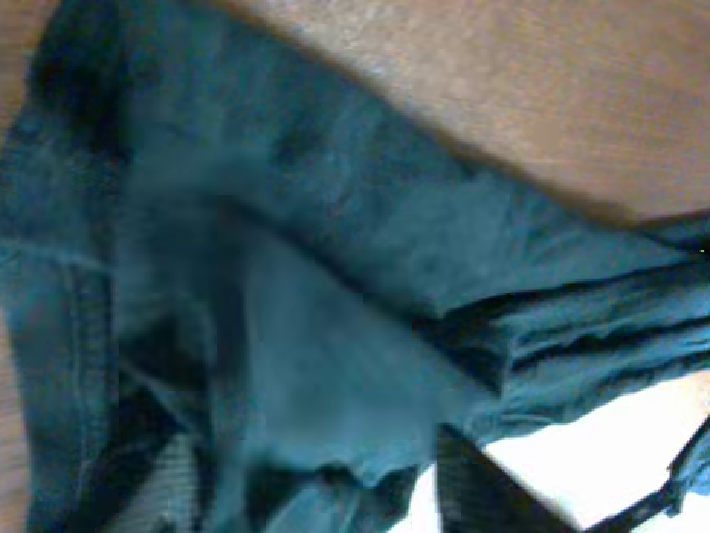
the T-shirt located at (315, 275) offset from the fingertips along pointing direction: 6.3 centimeters
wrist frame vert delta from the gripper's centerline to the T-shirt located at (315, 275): Up by 0.7 centimeters
